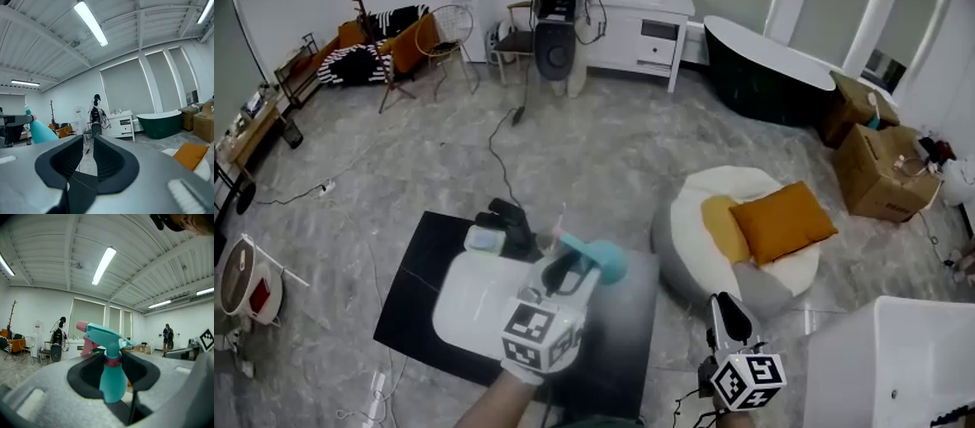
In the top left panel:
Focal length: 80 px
depth of the surface at (64, 122)
A. 3.29 m
B. 1.67 m
A. 3.29 m
For my depth test, please say which of the bottle near (42, 132) and the surface at (119, 84) is the farther object.
A. the surface at (119, 84)
B. the bottle near (42, 132)
A. the surface at (119, 84)
Next: the surface at (28, 49) or the surface at (59, 64), which is closer to the camera?
A. the surface at (28, 49)
B. the surface at (59, 64)
A. the surface at (28, 49)
Distance of the surface at (145, 74) from the lens?
A. 1.26 m
B. 2.39 m
C. 0.66 m
D. 4.56 m
B. 2.39 m
